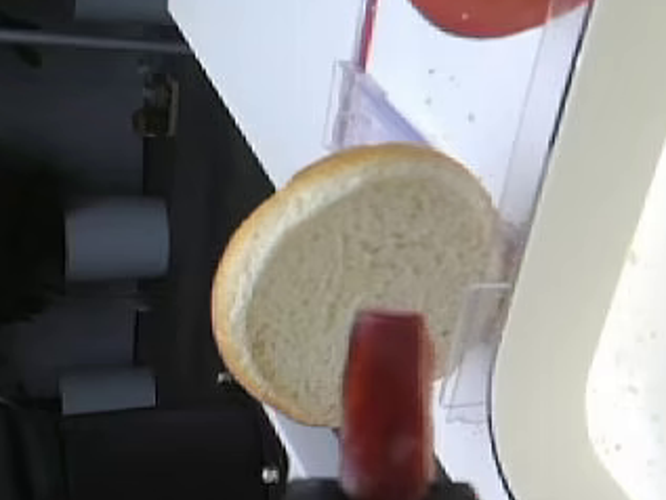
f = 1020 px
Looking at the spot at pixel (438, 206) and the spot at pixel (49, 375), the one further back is the spot at pixel (49, 375).
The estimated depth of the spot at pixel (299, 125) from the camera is 0.49 meters.
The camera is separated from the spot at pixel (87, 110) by 3.63 meters.
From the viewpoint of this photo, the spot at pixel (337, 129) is 0.42 meters away.
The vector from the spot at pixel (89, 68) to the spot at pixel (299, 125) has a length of 3.27 meters.
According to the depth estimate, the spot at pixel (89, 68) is 3.60 meters from the camera.
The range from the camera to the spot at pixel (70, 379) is 3.81 meters.
